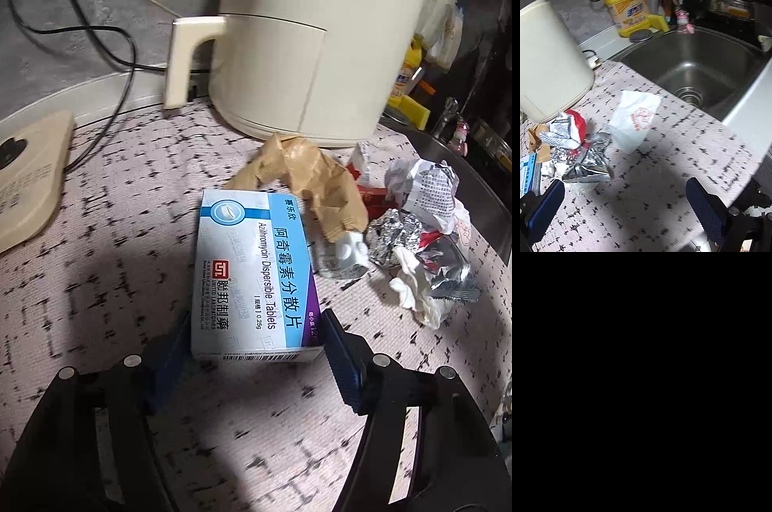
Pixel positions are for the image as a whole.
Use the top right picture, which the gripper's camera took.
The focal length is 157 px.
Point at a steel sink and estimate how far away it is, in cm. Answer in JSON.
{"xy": [698, 67], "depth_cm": 48.2}
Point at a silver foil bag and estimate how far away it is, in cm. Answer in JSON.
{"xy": [591, 161], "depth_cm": 22.1}
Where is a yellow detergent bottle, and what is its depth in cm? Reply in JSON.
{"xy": [627, 8], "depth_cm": 38.8}
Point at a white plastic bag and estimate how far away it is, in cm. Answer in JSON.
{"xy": [634, 120], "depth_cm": 26.4}
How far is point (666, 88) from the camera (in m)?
0.502
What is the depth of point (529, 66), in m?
0.236
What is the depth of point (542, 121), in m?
0.348
